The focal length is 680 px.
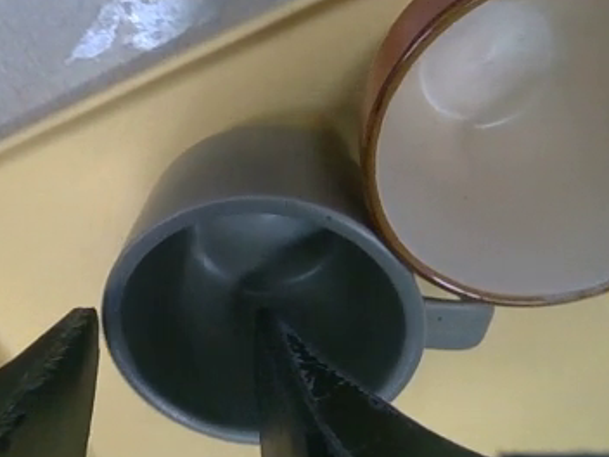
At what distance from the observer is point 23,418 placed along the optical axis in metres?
0.081

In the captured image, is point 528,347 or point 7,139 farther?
point 528,347

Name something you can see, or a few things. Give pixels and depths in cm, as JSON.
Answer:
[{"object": "grey mug", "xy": [327, 288], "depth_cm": 18.1}]

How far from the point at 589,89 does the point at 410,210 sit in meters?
0.052

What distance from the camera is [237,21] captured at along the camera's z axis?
163 millimetres

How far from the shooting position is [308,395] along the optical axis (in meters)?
0.094

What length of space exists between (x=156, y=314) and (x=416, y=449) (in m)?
0.095

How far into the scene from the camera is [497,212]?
14.6cm

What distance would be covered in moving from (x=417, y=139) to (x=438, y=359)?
0.093 metres

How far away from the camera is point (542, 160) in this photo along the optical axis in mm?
156

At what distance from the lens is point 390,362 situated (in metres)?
0.149

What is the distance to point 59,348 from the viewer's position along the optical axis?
0.357 feet

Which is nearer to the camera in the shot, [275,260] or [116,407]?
[275,260]

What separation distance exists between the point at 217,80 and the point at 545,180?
0.261ft

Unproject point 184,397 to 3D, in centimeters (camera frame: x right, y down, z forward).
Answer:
(-2.8, 3.9, 15.6)

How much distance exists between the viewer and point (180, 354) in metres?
0.163

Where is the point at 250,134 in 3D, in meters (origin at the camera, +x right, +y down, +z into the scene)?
(-0.013, -0.023, 0.162)

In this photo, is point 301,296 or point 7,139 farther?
point 301,296
